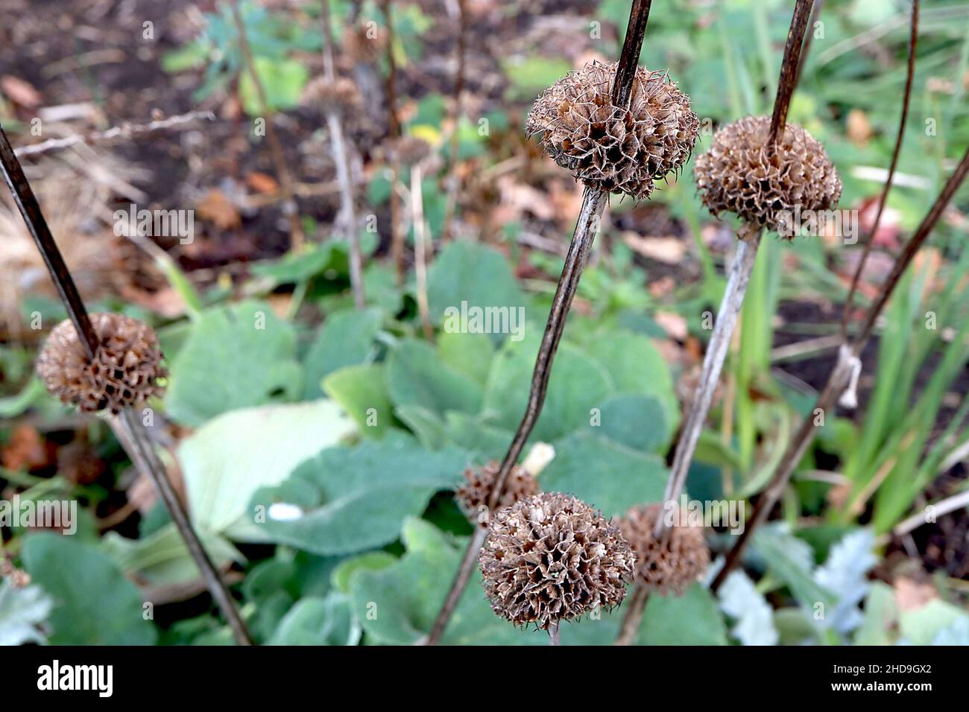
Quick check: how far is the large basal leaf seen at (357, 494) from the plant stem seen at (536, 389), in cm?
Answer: 20.6 cm.
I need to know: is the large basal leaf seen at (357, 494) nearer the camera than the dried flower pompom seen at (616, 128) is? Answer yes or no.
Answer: No.
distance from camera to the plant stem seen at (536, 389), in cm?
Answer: 36.2 cm.
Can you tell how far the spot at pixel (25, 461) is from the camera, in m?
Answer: 0.699 m.
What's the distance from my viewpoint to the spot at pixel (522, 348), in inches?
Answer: 23.3 in.
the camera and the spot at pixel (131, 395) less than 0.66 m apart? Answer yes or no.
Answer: Yes.
